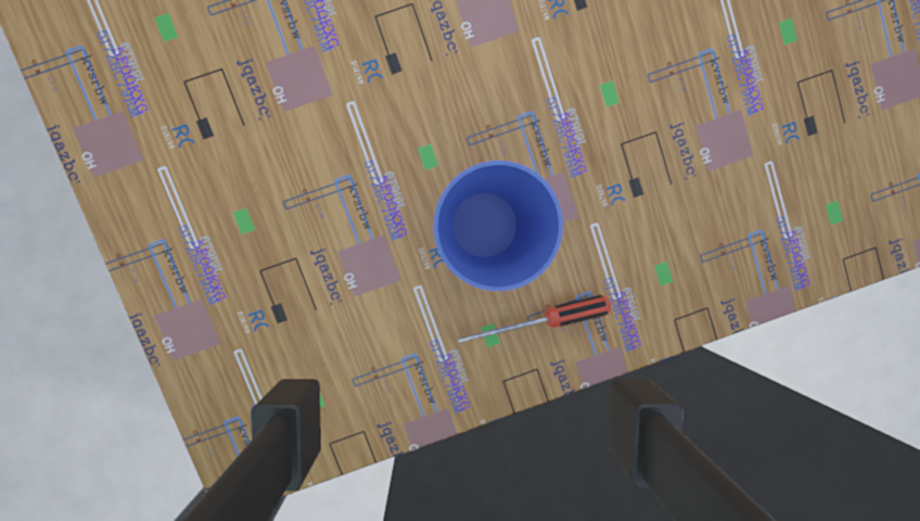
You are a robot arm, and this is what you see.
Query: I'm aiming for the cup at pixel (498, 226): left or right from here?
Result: Right, I think.
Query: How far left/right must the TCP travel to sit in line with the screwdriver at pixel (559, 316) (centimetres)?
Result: Best guess: 9.6 centimetres right.
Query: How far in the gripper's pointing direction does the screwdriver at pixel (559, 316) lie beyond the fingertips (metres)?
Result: I'd say 0.277 metres.
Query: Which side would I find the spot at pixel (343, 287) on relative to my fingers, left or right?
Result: From what I can see, left.
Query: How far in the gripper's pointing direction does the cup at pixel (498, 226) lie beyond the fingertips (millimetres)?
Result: About 292 millimetres, forward only.
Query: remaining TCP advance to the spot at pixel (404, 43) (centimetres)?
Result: That'd be 29.7 centimetres.
